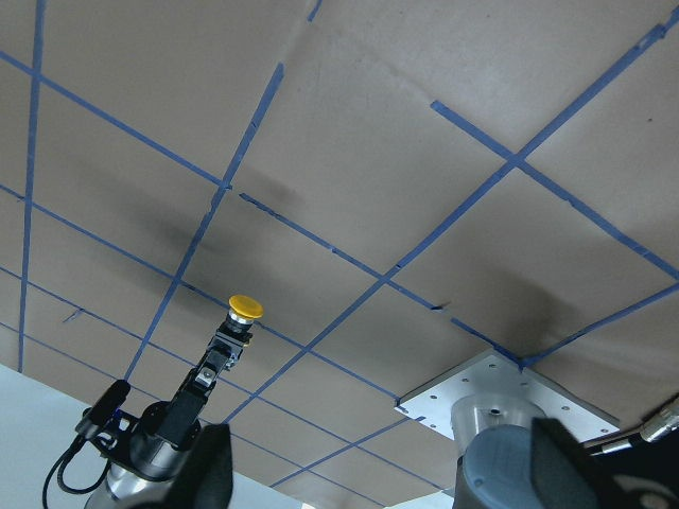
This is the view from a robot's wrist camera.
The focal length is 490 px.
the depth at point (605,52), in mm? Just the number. 399
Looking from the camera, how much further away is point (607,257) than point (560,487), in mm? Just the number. 418
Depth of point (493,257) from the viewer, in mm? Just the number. 584
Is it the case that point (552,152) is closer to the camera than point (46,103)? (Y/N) Y.
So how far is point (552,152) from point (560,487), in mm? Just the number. 408
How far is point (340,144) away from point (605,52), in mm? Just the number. 254
